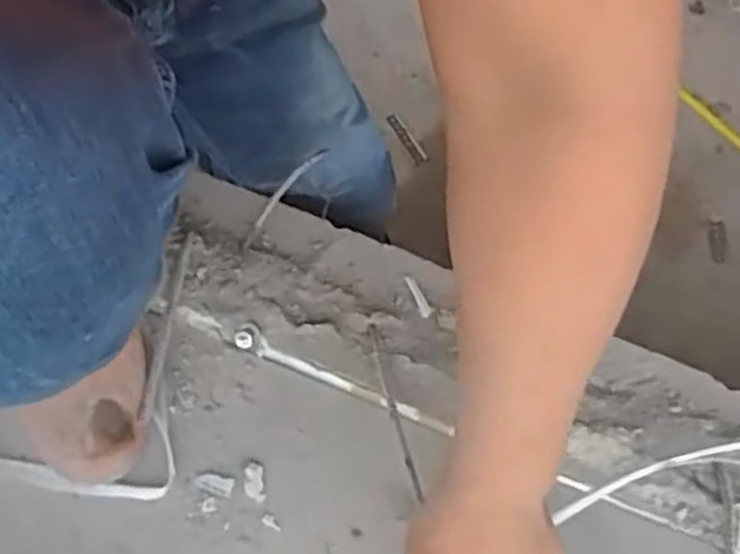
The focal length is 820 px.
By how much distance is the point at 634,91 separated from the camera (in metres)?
0.279

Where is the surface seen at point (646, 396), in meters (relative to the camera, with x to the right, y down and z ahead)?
(0.214, 0.093, 0.651)

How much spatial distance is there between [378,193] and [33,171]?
56.8 cm

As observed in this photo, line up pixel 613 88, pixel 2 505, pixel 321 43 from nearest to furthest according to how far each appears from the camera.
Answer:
pixel 613 88, pixel 2 505, pixel 321 43

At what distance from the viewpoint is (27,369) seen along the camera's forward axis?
0.793 feet

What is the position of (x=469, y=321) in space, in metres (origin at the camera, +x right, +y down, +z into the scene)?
(0.043, 0.019, 0.364)

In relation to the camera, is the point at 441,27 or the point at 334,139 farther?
the point at 334,139

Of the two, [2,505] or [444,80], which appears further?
[2,505]

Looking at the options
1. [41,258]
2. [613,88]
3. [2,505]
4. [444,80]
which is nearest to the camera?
[41,258]

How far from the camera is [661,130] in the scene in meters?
0.296

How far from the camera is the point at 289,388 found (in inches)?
23.97

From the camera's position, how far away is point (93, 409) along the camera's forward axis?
21.58 inches

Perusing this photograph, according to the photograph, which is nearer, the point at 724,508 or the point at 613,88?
the point at 613,88

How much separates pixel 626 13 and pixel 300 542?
424 millimetres

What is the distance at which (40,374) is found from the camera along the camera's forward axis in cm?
24.8

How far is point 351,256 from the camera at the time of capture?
68.8cm

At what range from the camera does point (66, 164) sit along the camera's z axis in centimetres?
21.3

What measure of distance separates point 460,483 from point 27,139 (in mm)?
278

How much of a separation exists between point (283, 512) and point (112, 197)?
0.392 meters

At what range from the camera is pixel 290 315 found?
63.3 centimetres

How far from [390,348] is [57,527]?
26.8 centimetres

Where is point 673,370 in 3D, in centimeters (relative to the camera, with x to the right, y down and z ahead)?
(24.3, 7.5, 67.2)

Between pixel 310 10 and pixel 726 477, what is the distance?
0.465 meters
